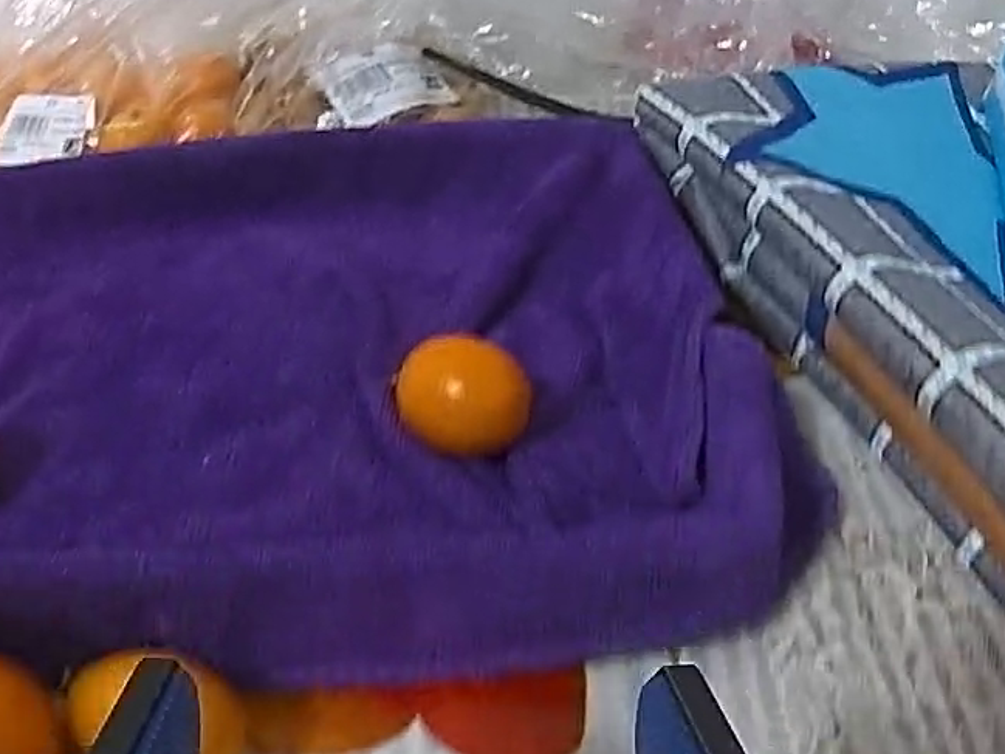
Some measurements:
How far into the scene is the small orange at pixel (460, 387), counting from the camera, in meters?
Roughly 0.249 m.
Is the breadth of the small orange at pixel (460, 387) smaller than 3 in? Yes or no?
Yes.
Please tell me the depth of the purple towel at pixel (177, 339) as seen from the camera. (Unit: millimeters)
Roughly 313 mm.
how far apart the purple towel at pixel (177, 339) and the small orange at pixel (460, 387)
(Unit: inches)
Roughly 4.5 in.
